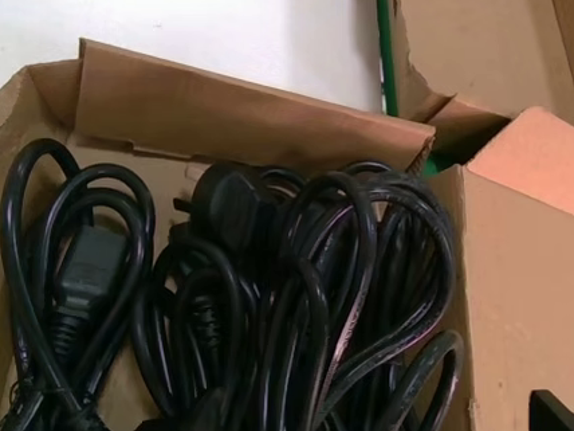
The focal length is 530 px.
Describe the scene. An open cardboard box holds several coiled black power cables, with a black plug among them. More brown cardboard is to the right, with a bit of green visible near the top. The surface behind the box is white.
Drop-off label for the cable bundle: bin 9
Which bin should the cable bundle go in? The cable bundle should go in bin 9.
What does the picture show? It shows bundled black power cords in an open cardboard box on a white surface.
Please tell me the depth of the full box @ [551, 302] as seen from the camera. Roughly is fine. 294 mm.
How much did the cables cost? Can't tell from the photo.
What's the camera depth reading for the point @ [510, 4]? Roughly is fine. 410 mm.
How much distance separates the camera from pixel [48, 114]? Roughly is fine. 242 mm.
